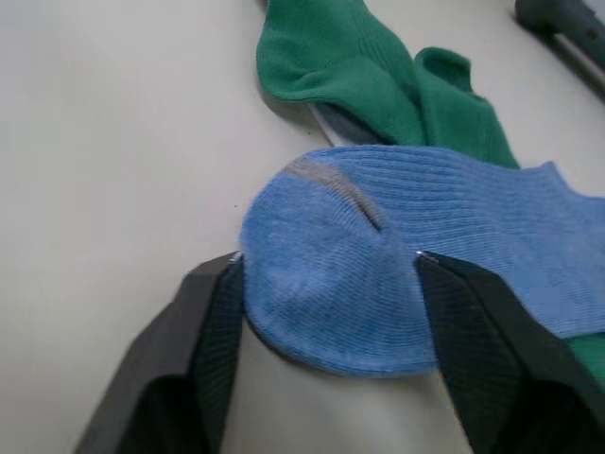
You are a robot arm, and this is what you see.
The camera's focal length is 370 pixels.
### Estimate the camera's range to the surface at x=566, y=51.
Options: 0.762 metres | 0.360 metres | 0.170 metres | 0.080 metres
0.360 metres

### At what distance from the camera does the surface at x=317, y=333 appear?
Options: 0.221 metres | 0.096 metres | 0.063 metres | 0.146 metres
0.096 metres

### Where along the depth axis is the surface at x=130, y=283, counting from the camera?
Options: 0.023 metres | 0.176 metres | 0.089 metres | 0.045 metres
0.089 metres

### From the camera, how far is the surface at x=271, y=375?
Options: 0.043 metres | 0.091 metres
0.091 metres

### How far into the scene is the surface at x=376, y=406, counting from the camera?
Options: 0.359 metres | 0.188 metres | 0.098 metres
0.098 metres

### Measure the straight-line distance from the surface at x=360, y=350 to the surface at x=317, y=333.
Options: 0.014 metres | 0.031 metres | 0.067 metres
0.014 metres

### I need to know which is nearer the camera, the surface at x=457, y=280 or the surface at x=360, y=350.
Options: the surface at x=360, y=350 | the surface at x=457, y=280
the surface at x=457, y=280

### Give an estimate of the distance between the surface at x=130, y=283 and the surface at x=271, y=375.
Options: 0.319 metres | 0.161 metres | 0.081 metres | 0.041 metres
0.041 metres

